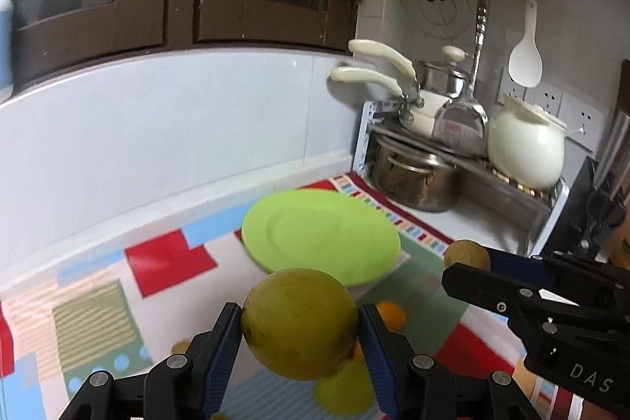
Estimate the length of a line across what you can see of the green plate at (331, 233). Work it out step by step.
Physical size ≈ 22.0 cm
Edge pixels: (244, 220), (399, 250)
Apparent size = √((399 − 244)² + (250 − 220)²) = 158 px
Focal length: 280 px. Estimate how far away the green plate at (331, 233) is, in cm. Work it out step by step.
Depth = focal length × physical size ÷ apparent size = 280 × 22.0 ÷ 158 = 39.0 cm
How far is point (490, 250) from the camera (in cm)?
13.5
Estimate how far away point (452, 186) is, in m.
0.46
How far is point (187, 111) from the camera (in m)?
0.30
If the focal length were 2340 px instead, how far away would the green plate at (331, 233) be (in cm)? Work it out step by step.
Depth = focal length × physical size ÷ apparent size = 2340 × 22.0 ÷ 158 = 325.8 cm
